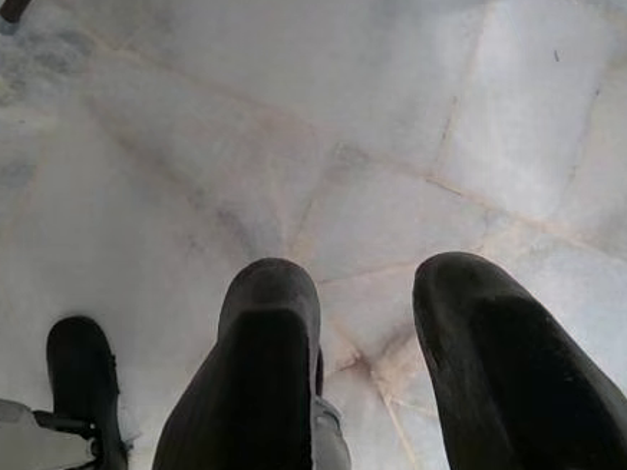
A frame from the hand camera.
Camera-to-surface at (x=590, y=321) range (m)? Approx. 0.645 metres
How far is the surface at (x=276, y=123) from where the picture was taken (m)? Approx. 0.649 metres
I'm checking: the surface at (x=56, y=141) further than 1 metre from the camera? No
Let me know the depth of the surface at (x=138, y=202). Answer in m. Approx. 0.636 metres
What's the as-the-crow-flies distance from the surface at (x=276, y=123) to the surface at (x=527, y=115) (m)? Approx. 0.280 metres
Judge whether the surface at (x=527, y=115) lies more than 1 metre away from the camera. No
